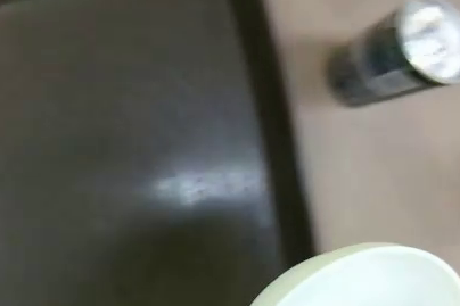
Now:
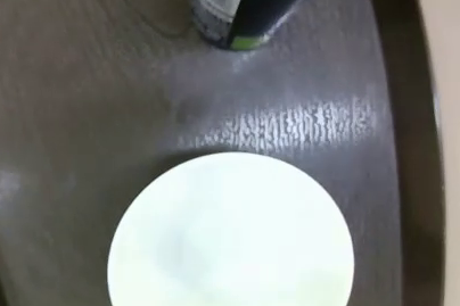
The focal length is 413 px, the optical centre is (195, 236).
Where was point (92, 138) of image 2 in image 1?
[14, 237]
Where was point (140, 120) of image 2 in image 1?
[48, 222]
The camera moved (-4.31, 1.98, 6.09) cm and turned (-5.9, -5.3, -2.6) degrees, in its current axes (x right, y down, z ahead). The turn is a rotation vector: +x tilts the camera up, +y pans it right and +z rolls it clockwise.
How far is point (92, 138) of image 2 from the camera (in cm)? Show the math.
Same point in image 1: (14, 237)
Lens distortion: too large to triangulate
Depth by eye ≈ 20.9 cm
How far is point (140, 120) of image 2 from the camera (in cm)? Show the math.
Same point in image 1: (48, 222)
Lens distortion: too large to triangulate
Depth by eye ≈ 20.8 cm
